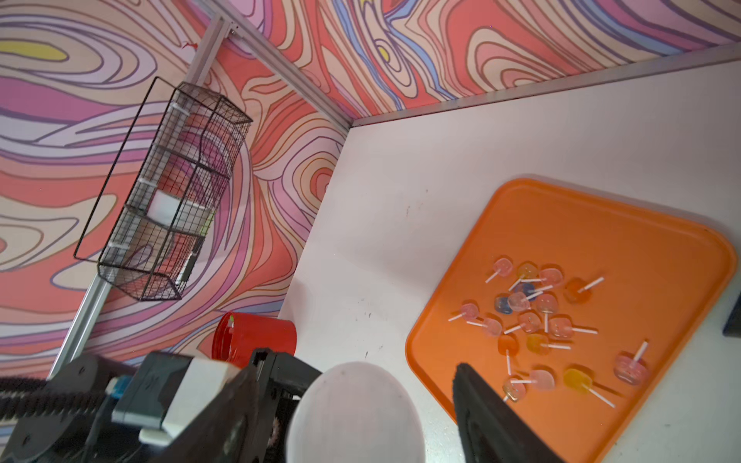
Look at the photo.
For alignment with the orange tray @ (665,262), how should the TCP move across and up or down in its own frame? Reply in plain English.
Move 30.8 centimetres right and 5.6 centimetres down.
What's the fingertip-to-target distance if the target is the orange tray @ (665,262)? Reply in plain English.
Estimated at 35.2 centimetres.
